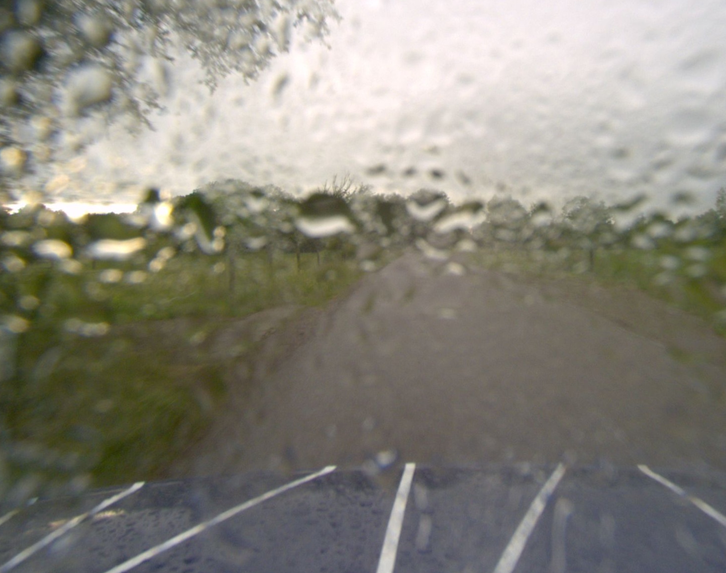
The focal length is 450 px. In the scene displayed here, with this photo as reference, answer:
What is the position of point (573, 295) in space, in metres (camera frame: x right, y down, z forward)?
(5.52, 0.24, 11.29)

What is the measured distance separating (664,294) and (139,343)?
10.5 meters

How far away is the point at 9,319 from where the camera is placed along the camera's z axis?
15.2 feet

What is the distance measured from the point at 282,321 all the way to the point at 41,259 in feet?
16.3

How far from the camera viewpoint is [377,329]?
311 inches

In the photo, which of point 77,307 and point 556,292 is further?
point 556,292

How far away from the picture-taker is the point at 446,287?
42.4ft

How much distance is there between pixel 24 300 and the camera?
4505 mm

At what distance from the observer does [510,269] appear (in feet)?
58.2

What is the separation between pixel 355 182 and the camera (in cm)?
2447

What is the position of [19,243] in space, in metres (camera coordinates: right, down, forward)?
(-2.61, -0.36, 3.80)

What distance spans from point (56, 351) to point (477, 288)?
33.4ft

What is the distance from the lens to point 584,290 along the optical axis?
1217 cm

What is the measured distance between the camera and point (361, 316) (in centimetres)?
920

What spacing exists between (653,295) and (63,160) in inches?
451

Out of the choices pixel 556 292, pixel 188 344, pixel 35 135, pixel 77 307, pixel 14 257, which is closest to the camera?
pixel 14 257

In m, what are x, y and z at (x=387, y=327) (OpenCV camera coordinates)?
(0.50, 0.70, 8.02)

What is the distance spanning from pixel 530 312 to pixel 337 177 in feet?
54.0

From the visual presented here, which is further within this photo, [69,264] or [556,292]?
[556,292]

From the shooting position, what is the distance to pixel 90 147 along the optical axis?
7.20 m

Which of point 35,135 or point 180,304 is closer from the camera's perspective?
point 35,135

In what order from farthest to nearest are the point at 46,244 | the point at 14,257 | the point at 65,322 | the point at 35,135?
the point at 65,322 > the point at 35,135 > the point at 14,257 > the point at 46,244

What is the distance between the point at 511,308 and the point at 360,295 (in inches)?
172
